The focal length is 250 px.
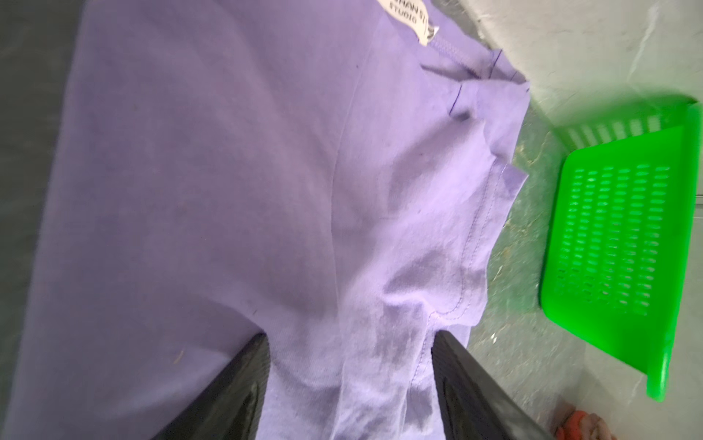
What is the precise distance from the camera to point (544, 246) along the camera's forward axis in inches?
11.74

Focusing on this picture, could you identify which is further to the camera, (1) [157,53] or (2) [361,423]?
(2) [361,423]

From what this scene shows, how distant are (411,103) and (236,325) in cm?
12.0

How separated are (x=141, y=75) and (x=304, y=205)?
2.38 inches

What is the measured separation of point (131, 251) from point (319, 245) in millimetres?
61

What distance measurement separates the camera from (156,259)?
2.99 inches

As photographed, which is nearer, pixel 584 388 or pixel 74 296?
pixel 74 296

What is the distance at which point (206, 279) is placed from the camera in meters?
0.083

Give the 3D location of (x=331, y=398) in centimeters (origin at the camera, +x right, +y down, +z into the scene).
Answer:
(-0.9, 8.1, 11.3)

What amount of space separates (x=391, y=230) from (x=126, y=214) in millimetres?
100

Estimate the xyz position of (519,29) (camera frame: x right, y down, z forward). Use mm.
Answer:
(134, -134, 196)

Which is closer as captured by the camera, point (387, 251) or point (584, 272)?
point (387, 251)

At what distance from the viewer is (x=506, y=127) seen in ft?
0.628

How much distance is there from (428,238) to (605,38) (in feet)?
0.725

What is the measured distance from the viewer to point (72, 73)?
0.205 ft

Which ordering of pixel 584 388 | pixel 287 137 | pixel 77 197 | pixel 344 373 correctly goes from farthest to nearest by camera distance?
pixel 584 388 > pixel 344 373 > pixel 287 137 > pixel 77 197

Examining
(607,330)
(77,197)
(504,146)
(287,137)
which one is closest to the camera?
(77,197)

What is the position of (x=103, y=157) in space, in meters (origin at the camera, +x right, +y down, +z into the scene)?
(-0.068, -0.014, 0.067)

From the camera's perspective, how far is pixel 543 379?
0.346m

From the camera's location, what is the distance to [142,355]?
0.076 metres

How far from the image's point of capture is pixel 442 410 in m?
0.087

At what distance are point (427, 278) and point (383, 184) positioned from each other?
5.9 centimetres

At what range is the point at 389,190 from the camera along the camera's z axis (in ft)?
0.396
